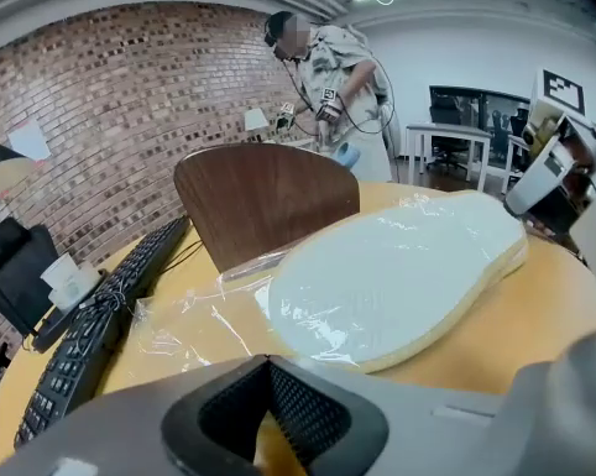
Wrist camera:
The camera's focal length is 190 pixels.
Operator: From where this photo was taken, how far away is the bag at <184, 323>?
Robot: approx. 0.136m
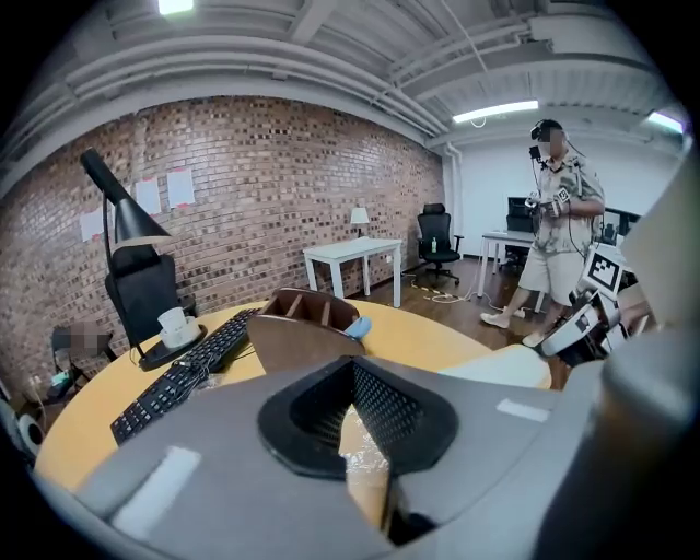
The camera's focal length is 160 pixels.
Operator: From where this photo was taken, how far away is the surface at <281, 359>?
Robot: approx. 0.209m
